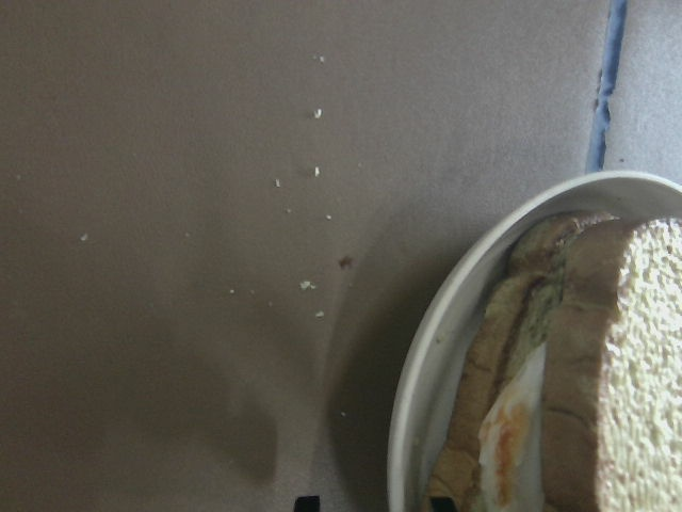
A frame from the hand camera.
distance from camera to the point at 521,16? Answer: 7.7 inches.
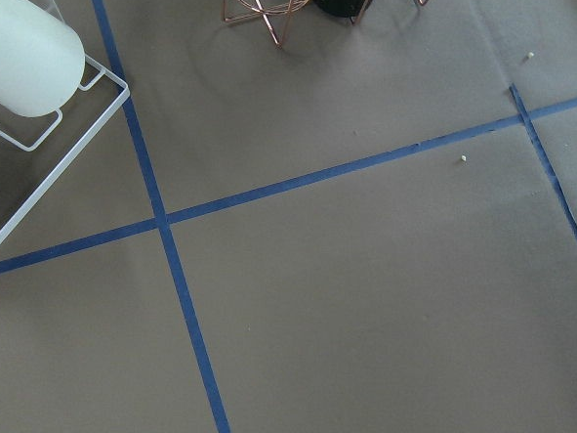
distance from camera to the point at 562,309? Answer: 18.0 inches.
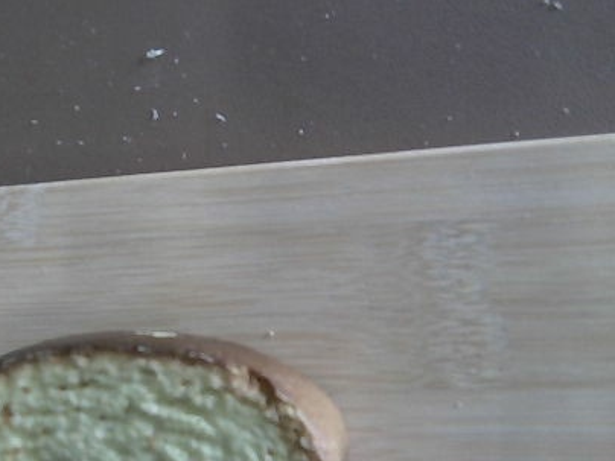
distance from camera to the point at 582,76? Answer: 6.9 inches.
